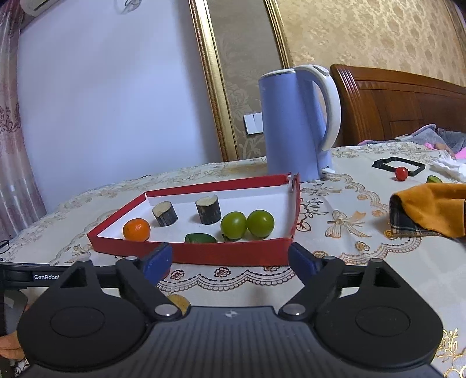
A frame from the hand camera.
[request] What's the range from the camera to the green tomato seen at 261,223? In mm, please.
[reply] about 258 millimeters
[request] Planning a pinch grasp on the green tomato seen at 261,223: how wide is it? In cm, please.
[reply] about 3.4 centimeters
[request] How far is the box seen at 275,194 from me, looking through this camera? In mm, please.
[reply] about 374 millimeters
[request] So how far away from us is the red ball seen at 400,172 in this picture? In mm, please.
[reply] about 319 millimeters
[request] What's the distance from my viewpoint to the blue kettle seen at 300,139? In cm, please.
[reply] about 39.9 centimeters
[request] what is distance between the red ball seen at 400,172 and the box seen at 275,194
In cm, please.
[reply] about 25.3 centimeters
